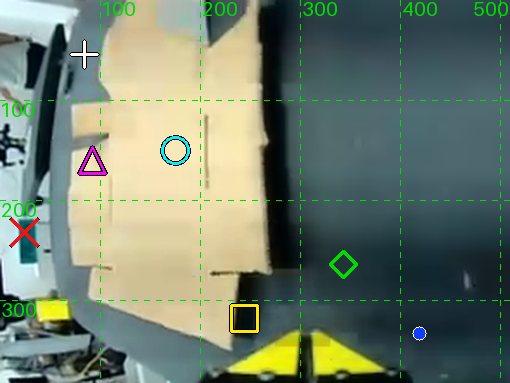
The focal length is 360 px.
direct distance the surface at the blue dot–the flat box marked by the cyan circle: 7 inches
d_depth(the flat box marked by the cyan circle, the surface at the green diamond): 4 inches
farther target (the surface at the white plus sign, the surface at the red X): The surface at the red X
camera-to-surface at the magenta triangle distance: 15 inches
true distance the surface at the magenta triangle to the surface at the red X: 100 inches
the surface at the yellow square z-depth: 7 inches
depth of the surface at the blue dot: 4 inches
